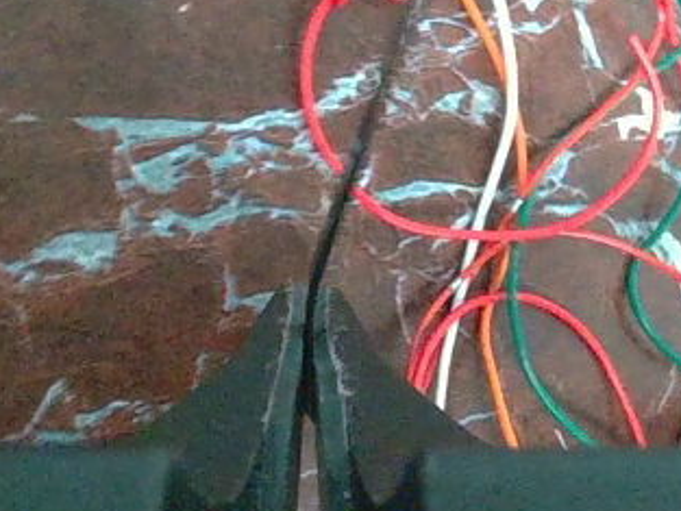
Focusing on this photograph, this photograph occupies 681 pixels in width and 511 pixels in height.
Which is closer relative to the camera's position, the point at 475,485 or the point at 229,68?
the point at 475,485

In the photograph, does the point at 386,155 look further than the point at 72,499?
Yes

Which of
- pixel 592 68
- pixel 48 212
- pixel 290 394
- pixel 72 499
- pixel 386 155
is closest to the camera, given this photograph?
pixel 72 499

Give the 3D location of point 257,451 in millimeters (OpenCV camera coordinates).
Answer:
(-7, 17, 74)

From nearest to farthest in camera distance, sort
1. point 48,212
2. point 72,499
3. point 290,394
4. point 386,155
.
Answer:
point 72,499
point 290,394
point 48,212
point 386,155

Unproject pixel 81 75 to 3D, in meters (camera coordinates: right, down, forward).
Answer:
(-0.041, -0.029, 0.133)

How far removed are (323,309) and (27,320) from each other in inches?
1.83

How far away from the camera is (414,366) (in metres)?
0.164

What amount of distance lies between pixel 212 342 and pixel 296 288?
20mm

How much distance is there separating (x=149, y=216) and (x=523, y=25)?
86mm

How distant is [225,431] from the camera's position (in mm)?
80

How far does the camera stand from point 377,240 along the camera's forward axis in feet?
0.523

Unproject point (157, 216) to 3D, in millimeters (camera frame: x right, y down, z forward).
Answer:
(-30, -7, 140)

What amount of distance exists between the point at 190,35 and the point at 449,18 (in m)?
0.053

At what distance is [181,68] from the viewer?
14.0 cm

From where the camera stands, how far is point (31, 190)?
0.429 feet

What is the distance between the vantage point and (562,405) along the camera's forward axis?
18.2cm

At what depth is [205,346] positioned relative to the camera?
14.5 cm

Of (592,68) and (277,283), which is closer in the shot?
(277,283)

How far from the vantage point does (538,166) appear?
17.5cm

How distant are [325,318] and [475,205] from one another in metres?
0.058

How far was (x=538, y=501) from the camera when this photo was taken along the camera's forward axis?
1.27 inches

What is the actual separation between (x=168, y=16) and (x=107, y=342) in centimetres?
5.5
